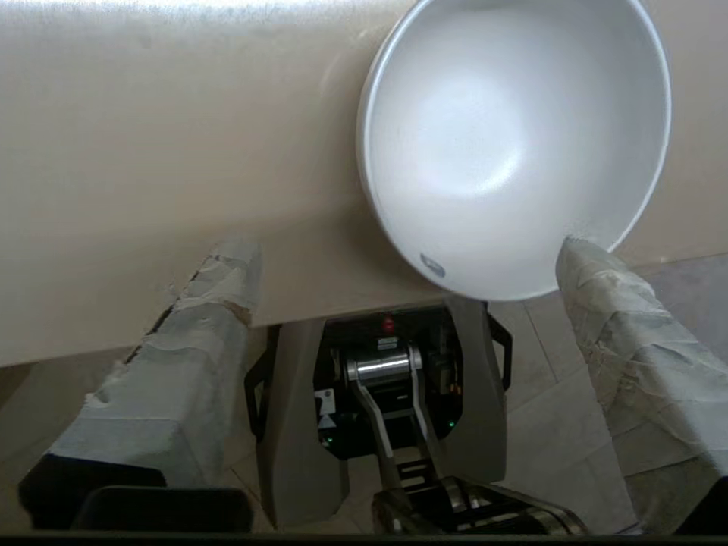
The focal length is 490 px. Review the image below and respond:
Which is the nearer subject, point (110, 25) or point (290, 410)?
point (110, 25)

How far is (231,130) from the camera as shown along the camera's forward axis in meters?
0.211

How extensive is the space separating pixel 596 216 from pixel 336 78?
0.123 metres

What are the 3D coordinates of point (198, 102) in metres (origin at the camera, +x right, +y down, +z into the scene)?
(-0.068, -0.070, 0.205)

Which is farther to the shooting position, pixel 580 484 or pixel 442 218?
pixel 580 484

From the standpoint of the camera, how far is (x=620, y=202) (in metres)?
0.188

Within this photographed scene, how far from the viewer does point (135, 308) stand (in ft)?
0.725

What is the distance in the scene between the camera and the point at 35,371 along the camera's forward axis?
3.613ft

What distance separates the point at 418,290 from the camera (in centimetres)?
25.7

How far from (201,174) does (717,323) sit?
6.032 feet

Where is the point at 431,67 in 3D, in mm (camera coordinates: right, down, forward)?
(26, -80, 194)

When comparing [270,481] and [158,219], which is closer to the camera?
[158,219]

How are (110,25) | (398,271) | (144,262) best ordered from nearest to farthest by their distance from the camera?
(110,25) → (144,262) → (398,271)

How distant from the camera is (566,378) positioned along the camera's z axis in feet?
4.795

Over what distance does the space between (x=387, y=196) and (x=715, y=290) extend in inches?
67.66

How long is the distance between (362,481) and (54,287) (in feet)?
4.224

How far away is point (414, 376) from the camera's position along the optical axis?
1063 millimetres

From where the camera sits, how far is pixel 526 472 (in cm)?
156.1

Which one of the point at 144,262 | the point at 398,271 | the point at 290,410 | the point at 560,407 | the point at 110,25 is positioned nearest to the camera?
the point at 110,25

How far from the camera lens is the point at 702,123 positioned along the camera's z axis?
0.886ft

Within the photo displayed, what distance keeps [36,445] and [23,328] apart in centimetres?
118.6

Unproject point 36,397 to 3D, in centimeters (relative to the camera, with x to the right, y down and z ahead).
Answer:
(-74.7, 28.5, 112.2)

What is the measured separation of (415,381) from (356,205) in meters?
0.868
